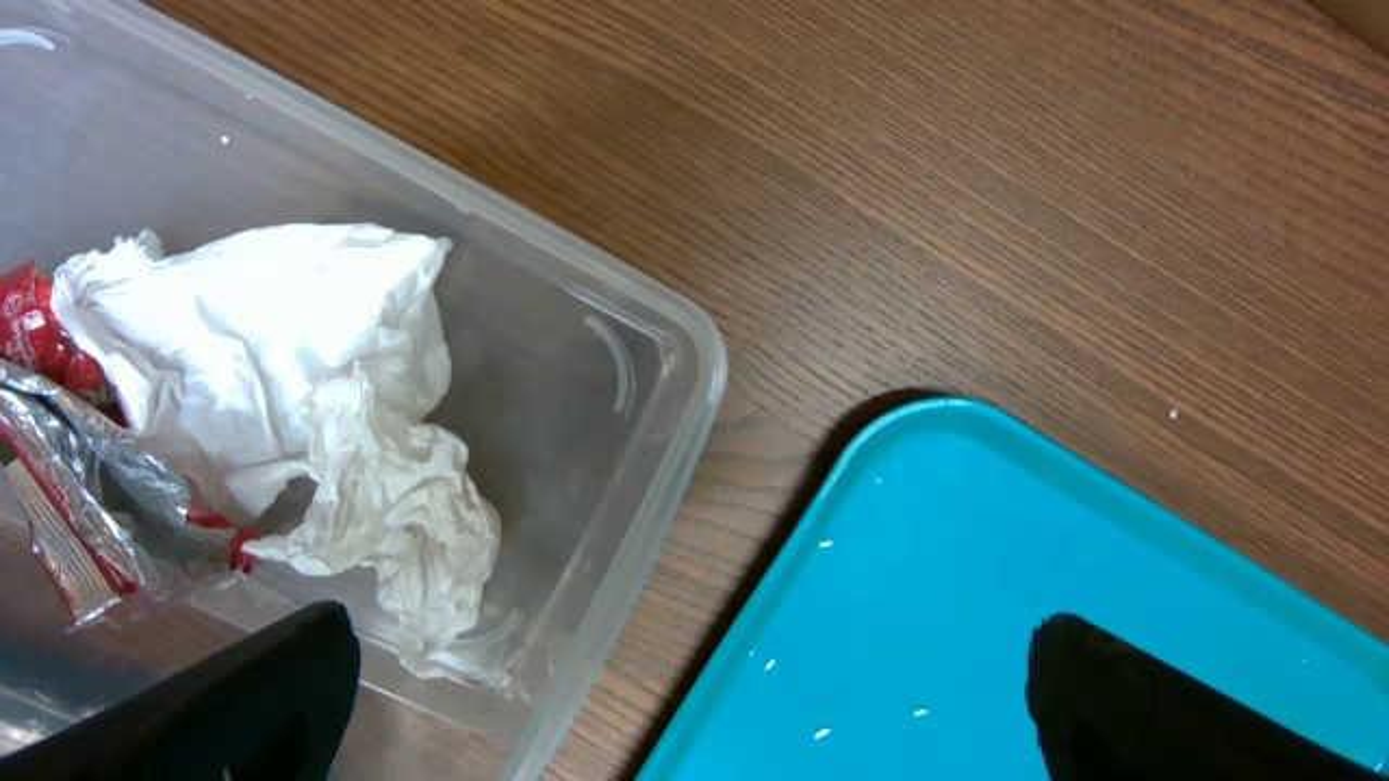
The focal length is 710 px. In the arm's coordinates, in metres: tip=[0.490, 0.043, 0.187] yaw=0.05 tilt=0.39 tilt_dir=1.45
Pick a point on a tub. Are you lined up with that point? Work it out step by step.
Tub: at (654, 413)
Going straight down, the gripper lands at: (668, 494)
Error right in the picture ≈ -0.003 m
Error up in the picture ≈ 0.012 m
Picture right, in the arm's axes = (cos(yaw), sin(yaw)) = (cos(0.05), sin(0.05)) = (0.999, 0.050)
Picture up, in the arm's axes = (-sin(yaw), cos(yaw)) = (-0.050, 0.999)
Move = error right · picture right + error up · picture up = -0.003 · (0.999, 0.050) + 0.012 · (-0.050, 0.999) = (-0.004, 0.012) m
Target = tip + move = (0.490, 0.043) + (-0.004, 0.012) = (0.486, 0.055) m
Length of the move = √((-0.004)² + 0.012²) = 0.013 m
Lined up (within 0.02 m)? 0.013 < 0.02, so yes
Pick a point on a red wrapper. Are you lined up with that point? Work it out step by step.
Red wrapper: at (33, 326)
Going straight down, the gripper lands at: (668, 494)
Error right in the picture ≈ -0.208 m
Error up in the picture ≈ 0.044 m
Picture right, in the arm's axes = (cos(yaw), sin(yaw)) = (cos(0.05), sin(0.05)) = (0.999, 0.050)
Picture up, in the arm's axes = (-sin(yaw), cos(yaw)) = (-0.050, 0.999)
Move = error right · picture right + error up · picture up = -0.208 · (0.999, 0.050) + 0.044 · (-0.050, 0.999) = (-0.210, 0.034) m
Target = tip + move = (0.490, 0.043) + (-0.210, 0.034) = (0.280, 0.077) m
Length of the move = √((-0.210)² + 0.034²) = 0.213 m
Lined up (within 0.02 m)? 0.213 ≥ 0.02, so no
